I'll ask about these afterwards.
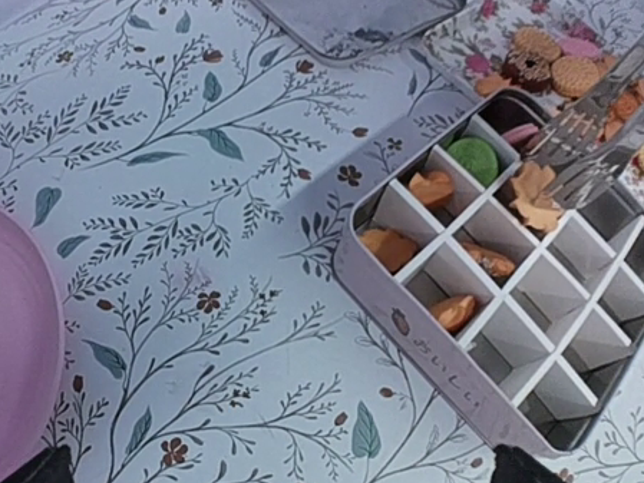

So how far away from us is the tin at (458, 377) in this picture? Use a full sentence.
The tin at (458, 377) lies at roughly 249mm from the camera.

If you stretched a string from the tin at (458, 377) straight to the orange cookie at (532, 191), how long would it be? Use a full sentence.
The vector from the tin at (458, 377) to the orange cookie at (532, 191) has a length of 114mm.

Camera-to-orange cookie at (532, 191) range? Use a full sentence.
The scene depth at the orange cookie at (532, 191) is 267mm.

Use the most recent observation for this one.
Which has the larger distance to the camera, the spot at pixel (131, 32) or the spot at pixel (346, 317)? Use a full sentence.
Between the spot at pixel (131, 32) and the spot at pixel (346, 317), the object deeper in the scene is the spot at pixel (131, 32).

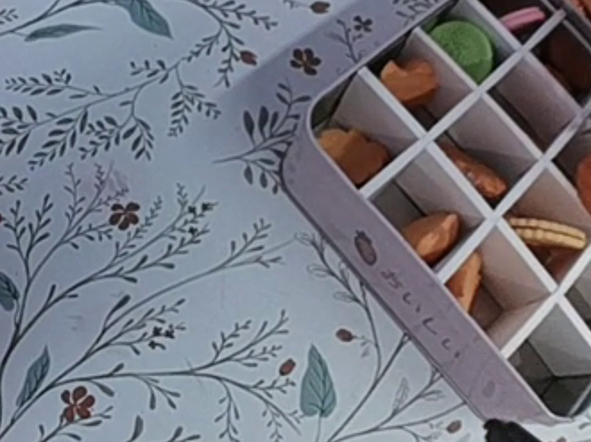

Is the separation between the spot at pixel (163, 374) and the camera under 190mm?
Nope

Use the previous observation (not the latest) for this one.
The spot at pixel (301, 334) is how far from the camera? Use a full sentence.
Measured from the camera, the spot at pixel (301, 334) is 282mm away.

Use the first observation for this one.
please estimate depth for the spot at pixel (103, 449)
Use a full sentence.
The scene depth at the spot at pixel (103, 449) is 237mm.

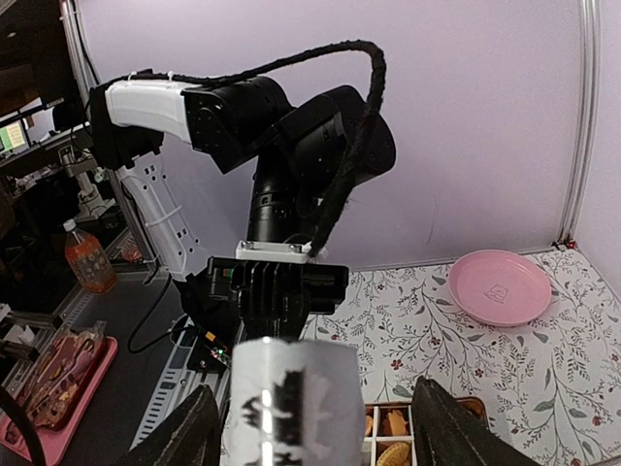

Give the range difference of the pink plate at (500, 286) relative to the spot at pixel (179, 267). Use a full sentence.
Relative to the camera, the pink plate at (500, 286) is deeper than the spot at pixel (179, 267) by 75mm.

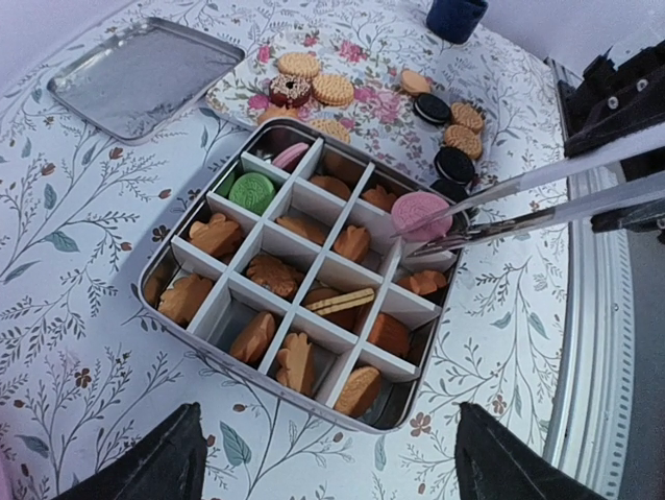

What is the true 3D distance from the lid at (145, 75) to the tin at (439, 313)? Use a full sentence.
The lid at (145, 75) and the tin at (439, 313) are 384mm apart.

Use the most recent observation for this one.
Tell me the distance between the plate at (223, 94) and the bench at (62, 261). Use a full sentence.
The straight-line distance between the plate at (223, 94) and the bench at (62, 261) is 227mm.

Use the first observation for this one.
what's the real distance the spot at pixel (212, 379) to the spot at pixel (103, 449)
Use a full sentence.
A straight line from the spot at pixel (212, 379) to the spot at pixel (103, 449) would be 76mm long.

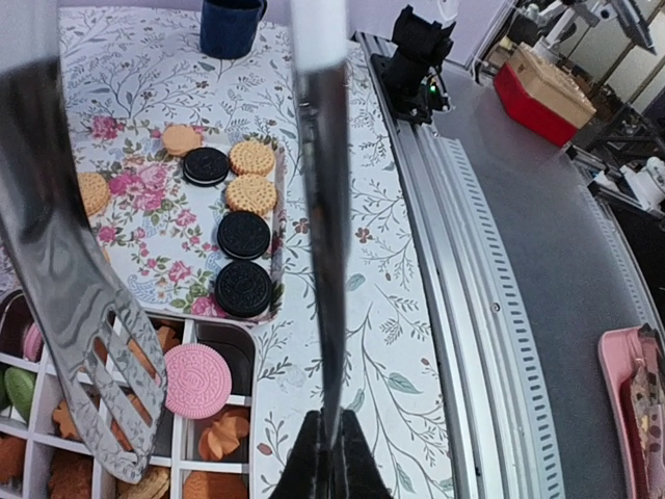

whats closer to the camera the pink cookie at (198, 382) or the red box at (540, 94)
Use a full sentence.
Of the two, the pink cookie at (198, 382) and the red box at (540, 94), the one nearest the camera is the pink cookie.

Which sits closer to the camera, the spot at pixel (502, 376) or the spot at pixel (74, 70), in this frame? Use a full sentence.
The nearer to the camera, of the spot at pixel (502, 376) and the spot at pixel (74, 70), is the spot at pixel (502, 376).

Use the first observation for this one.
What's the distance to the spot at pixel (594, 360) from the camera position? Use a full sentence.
The depth of the spot at pixel (594, 360) is 271mm.

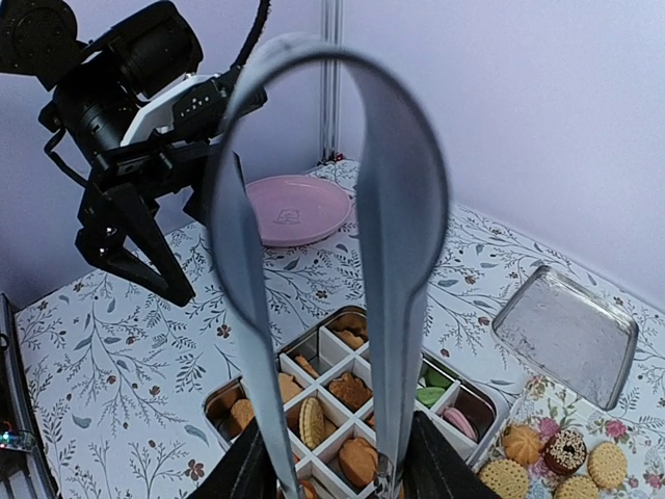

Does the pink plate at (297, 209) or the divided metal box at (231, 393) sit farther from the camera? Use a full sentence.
Of the pink plate at (297, 209) and the divided metal box at (231, 393), the camera is farther from the pink plate.

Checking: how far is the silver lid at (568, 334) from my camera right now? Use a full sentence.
Seen from the camera, the silver lid at (568, 334) lies at a depth of 371mm.

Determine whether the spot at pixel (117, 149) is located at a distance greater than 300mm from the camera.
Nope

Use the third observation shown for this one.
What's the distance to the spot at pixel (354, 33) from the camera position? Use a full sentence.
The estimated depth of the spot at pixel (354, 33) from the camera is 491mm.

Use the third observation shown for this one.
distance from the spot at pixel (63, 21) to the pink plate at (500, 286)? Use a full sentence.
Measured in 3D, the distance from the spot at pixel (63, 21) to the pink plate at (500, 286) is 1034mm.

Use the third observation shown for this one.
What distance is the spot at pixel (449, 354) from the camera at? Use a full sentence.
Measured from the camera, the spot at pixel (449, 354) is 452mm away.

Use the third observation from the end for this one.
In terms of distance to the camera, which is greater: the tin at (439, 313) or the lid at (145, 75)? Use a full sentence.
Comparing the lid at (145, 75) and the tin at (439, 313), the more distant object is the lid.

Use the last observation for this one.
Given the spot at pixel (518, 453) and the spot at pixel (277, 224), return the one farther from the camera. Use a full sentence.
Of the spot at pixel (518, 453) and the spot at pixel (277, 224), the one with the larger depth is the spot at pixel (277, 224).

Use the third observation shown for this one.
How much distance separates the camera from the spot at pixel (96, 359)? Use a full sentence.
The camera is separated from the spot at pixel (96, 359) by 507mm.

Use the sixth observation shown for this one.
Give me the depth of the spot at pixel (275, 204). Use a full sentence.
The spot at pixel (275, 204) sits 589mm from the camera.

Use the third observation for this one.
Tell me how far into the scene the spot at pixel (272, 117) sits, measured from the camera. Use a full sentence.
The distance from the camera to the spot at pixel (272, 117) is 262mm.

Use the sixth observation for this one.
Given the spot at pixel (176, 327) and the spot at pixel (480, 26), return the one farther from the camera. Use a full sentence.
Ranking the spot at pixel (176, 327) and the spot at pixel (480, 26) by depth, the farther comes out as the spot at pixel (480, 26).

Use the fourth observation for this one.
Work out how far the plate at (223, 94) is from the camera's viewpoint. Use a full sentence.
The distance between the lens and the plate at (223, 94) is 336mm.

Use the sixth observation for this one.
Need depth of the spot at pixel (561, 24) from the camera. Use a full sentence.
Along the camera's viewing axis, the spot at pixel (561, 24) is 371mm out.

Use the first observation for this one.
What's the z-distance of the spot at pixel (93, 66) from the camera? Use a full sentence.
From the lens, the spot at pixel (93, 66) is about 346mm away.

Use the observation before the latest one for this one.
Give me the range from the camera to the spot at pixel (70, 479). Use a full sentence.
In camera coordinates, the spot at pixel (70, 479) has a depth of 138mm.

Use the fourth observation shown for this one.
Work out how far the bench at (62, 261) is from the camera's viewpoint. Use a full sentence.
The bench at (62, 261) appears at a camera distance of 230mm.

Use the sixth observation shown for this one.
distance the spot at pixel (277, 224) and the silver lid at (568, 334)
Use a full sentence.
The segment joining the spot at pixel (277, 224) and the silver lid at (568, 334) has a length of 445mm.

